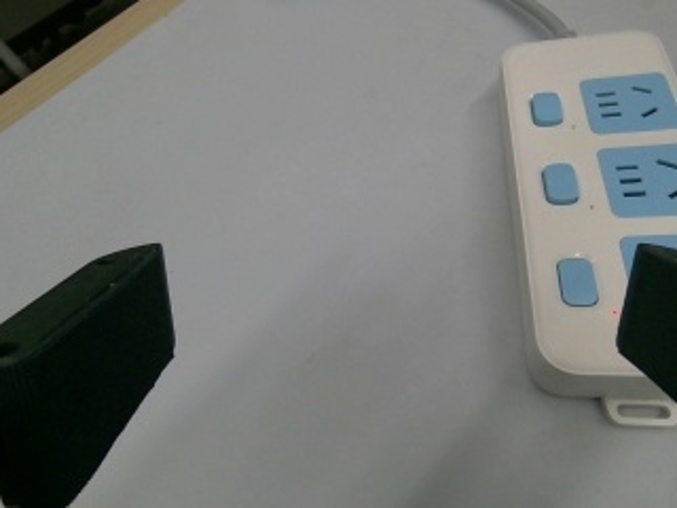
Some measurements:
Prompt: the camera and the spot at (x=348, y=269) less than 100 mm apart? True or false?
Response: false

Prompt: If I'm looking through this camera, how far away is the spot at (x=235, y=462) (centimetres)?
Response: 17.9 cm

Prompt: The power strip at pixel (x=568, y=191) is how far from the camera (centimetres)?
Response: 16.8 cm

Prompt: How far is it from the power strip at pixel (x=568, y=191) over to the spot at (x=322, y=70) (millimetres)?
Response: 183 mm

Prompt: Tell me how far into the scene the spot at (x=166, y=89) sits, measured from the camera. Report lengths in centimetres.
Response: 32.2 cm

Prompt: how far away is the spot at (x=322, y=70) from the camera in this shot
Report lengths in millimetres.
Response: 293 mm

